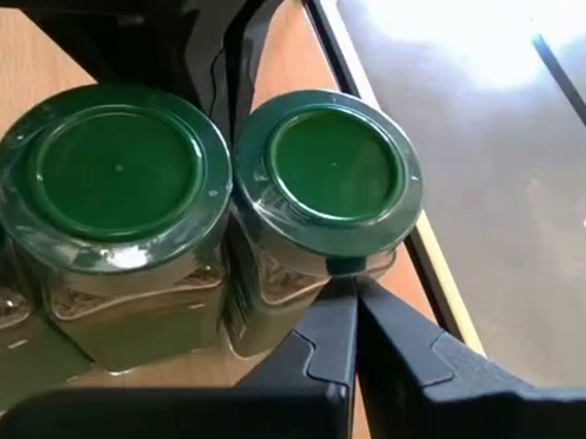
### How much larger is the depth of point 563,284 than that of point 130,169? (in mm)
1209mm.

### Check whether the distance from the camera to point 471,46 exceeds 3200mm. Yes or no?
No.

### closer to camera: point 286,9 or point 83,236?
Point 83,236.

### Relative to point 64,28, how far back does point 492,87 sit? (in mm)
1476mm.

